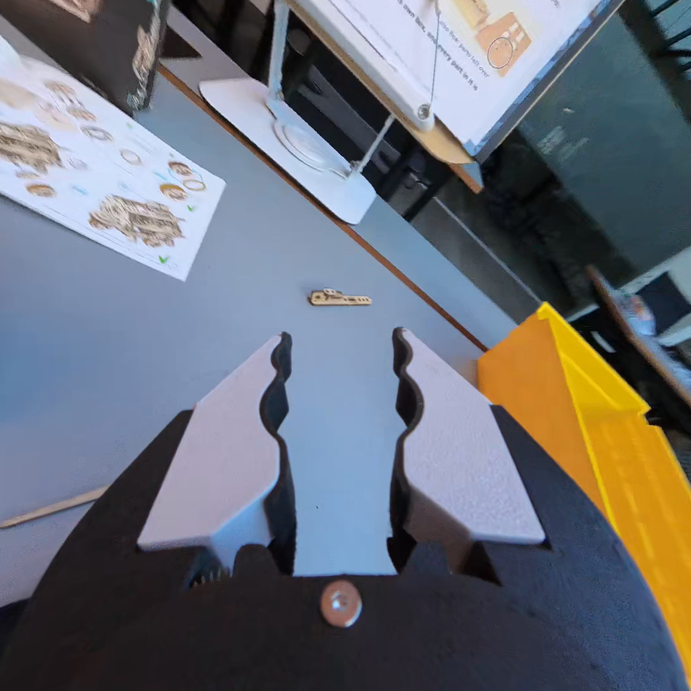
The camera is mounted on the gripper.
The distance from the camera to pixel (x=633, y=333) minus the distance to pixel (x=245, y=375) comes out to 165.3 cm.
From the lens, pixel (x=422, y=53) is about 32.6 cm away.
The photo places pixel (x=649, y=193) at a depth of 350.0 cm.
From the viewpoint of this photo, pixel (x=138, y=177) is 26.2 cm away.
Looking through the camera, pixel (x=533, y=124) is about 363.8 cm away.
Straight-line distance, pixel (x=533, y=124) to pixel (x=633, y=333): 290.4 cm.
